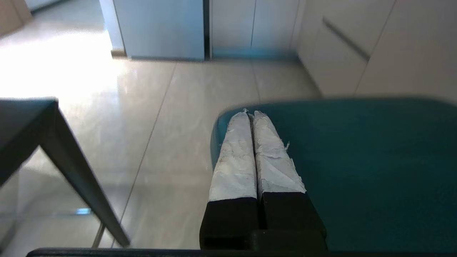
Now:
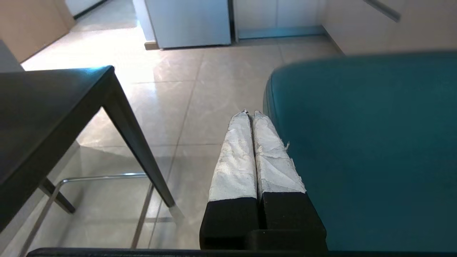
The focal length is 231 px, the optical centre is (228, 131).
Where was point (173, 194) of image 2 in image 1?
[129, 231]
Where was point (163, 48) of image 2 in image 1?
[132, 58]
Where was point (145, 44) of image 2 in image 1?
[112, 52]
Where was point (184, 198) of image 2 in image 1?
[142, 235]
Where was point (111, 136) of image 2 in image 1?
hidden
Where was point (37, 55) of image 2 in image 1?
out of view
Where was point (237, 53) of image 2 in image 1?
[211, 70]
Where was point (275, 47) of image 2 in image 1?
[249, 68]
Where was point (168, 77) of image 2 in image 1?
[134, 91]
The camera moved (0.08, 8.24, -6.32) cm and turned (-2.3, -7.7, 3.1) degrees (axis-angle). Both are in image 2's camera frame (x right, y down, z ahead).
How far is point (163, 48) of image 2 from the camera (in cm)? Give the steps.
In image 1: (132, 58)
Lens distortion: small
With the camera's turn undone = (132, 58) rotated by (2.3, 7.7, -3.1) degrees = (162, 56)
Parallax in y = 56 - 48 = 8 px, too small to triangulate
Estimated depth ≈ 199.8 cm
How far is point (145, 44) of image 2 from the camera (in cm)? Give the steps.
In image 1: (112, 52)
Lens distortion: small
With the camera's turn undone = (112, 52) rotated by (2.3, 7.7, -3.1) degrees = (143, 52)
Parallax in y = 52 - 44 = 8 px, too small to triangulate
Estimated depth ≈ 197.3 cm
